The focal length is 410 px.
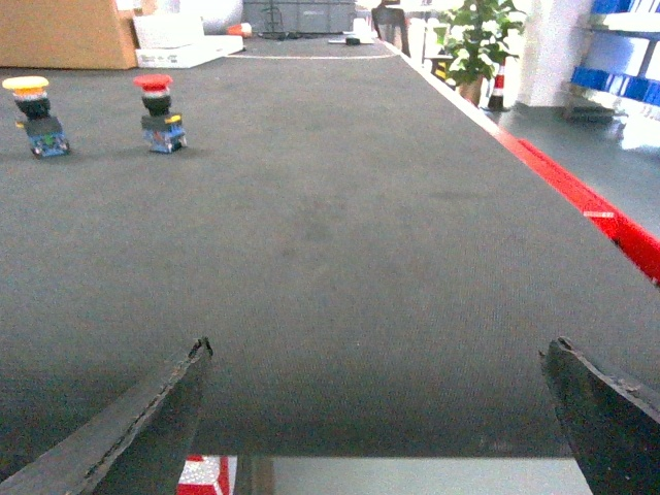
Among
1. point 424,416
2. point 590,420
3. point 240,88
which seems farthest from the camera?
point 240,88

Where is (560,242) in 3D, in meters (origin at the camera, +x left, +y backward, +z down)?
(-0.167, -0.306, -0.011)

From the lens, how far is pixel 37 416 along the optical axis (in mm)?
200

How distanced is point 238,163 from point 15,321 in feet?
0.873

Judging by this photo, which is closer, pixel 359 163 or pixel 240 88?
pixel 359 163

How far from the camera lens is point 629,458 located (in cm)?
7.6

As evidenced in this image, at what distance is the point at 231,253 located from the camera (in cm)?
29.0

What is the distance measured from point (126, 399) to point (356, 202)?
30.0cm

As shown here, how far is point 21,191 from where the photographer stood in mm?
377

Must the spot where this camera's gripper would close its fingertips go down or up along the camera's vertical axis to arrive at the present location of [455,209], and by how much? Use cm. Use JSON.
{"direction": "up", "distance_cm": 6.3}

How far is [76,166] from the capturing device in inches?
17.06

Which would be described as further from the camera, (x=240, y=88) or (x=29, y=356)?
(x=240, y=88)

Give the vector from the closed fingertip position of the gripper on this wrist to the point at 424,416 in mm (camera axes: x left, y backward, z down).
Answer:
(-35, -106, 57)

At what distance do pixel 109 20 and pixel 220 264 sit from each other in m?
1.071

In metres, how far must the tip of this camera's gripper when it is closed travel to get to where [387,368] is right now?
0.121

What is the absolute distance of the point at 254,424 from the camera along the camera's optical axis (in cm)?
20.5

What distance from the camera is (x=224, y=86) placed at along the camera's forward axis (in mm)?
885

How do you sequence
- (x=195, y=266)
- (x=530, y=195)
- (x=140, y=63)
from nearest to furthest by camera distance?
1. (x=195, y=266)
2. (x=530, y=195)
3. (x=140, y=63)

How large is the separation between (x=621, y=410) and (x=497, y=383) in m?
0.142

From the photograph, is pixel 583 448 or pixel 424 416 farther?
pixel 424 416

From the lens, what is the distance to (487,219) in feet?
1.112

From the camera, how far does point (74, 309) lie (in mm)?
241

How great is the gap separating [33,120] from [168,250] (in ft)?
0.937

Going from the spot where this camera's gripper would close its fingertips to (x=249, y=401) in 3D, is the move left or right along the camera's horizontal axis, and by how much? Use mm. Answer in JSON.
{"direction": "left", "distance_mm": 52}

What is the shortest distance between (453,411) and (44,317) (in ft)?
0.759

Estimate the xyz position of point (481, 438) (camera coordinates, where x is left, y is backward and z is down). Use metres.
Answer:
(-0.073, -0.208, 0.092)

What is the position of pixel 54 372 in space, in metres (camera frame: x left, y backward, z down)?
(0.144, -0.210, 0.059)
